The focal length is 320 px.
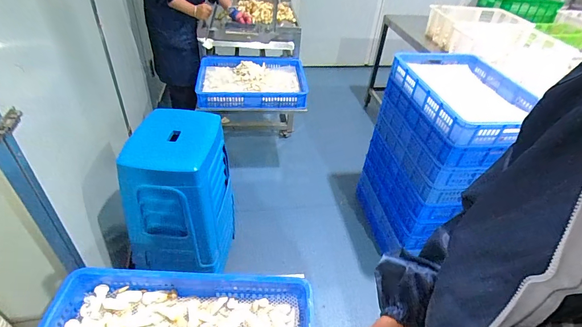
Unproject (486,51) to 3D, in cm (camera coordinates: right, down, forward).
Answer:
(107.5, -61.5, 177.6)

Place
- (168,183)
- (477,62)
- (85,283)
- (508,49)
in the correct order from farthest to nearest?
(508,49), (477,62), (168,183), (85,283)

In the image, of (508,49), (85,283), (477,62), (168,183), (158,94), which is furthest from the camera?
(158,94)

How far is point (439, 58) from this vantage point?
152.6 centimetres

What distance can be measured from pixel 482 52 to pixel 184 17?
1602 mm

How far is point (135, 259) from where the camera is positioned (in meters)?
1.205

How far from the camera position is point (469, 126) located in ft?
3.517

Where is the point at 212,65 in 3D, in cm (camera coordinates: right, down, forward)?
(-44.8, -55.8, 184.7)

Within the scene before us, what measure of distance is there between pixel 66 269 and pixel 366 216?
1333 millimetres

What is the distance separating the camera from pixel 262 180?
2033mm

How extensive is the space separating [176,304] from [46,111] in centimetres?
91.8

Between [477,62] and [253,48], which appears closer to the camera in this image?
[477,62]

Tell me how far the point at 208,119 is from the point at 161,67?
39.16 inches

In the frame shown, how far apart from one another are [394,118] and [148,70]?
57.67 inches

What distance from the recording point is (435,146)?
1226 mm

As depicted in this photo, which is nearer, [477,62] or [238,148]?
[477,62]

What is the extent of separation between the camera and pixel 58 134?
1.275 meters

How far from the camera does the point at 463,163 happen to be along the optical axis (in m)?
1.174

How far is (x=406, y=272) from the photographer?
1.172 feet

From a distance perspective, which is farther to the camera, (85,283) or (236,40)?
(236,40)

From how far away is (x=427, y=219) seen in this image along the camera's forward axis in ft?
4.472

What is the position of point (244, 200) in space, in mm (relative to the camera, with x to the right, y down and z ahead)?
(-279, 221, 1916)

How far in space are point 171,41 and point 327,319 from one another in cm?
164.4
